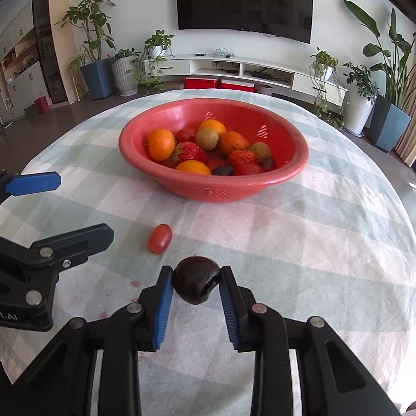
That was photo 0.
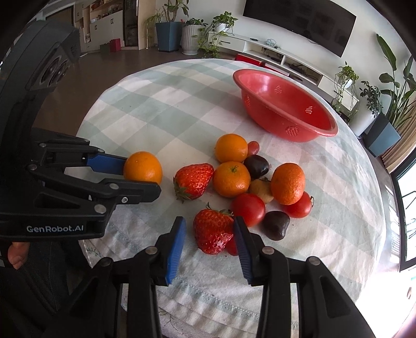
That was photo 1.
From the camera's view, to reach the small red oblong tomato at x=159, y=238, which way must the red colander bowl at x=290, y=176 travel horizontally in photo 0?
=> Left
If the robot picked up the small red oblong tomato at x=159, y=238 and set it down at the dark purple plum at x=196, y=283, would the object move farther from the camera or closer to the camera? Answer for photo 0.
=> Closer
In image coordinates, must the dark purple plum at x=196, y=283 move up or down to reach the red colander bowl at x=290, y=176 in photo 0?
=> Up
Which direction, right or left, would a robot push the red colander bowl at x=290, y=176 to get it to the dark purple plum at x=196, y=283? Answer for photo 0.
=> Left
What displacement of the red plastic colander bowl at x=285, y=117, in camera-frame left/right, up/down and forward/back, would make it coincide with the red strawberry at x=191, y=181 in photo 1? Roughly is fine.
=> Left by 104 mm, down by 74 mm, back by 24 mm
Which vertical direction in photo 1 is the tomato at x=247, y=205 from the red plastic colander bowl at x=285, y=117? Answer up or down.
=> Down
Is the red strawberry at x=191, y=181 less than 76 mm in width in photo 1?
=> Yes
